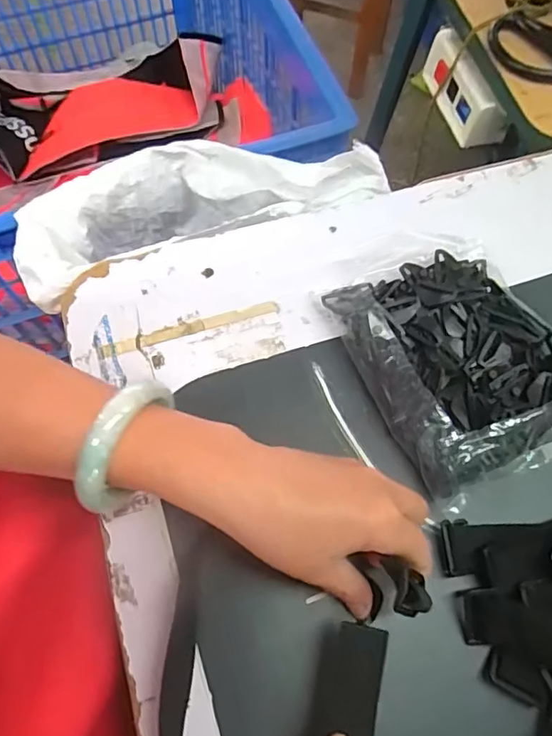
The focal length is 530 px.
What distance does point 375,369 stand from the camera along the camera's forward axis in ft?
1.181

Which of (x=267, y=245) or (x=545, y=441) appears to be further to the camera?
(x=267, y=245)

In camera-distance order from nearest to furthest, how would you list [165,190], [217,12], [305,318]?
1. [305,318]
2. [165,190]
3. [217,12]

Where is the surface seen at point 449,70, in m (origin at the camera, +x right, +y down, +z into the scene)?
(0.173, -0.296, 0.545)

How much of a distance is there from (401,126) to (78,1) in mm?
800

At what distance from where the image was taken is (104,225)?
0.630m

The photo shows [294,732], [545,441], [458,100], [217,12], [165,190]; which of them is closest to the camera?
[294,732]

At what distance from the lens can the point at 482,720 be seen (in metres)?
0.298

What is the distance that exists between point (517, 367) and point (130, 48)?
1.206 meters

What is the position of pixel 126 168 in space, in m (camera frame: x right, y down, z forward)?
(-0.166, -0.220, 0.600)

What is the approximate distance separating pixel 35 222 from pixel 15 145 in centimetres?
60.2

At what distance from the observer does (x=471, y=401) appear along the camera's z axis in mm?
340

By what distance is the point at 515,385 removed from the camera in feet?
1.138

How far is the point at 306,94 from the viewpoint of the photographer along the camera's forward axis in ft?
2.811

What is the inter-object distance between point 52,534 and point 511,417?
309 mm

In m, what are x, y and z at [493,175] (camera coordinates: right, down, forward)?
(0.181, -0.160, 0.452)

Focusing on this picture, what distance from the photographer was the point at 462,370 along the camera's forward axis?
357mm

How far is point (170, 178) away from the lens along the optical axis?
61.9cm

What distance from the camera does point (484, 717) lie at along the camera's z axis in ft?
0.980

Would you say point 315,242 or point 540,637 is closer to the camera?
point 540,637

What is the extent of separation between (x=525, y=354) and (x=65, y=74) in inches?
49.15

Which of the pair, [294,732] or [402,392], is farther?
[402,392]

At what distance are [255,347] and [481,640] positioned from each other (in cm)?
23.4
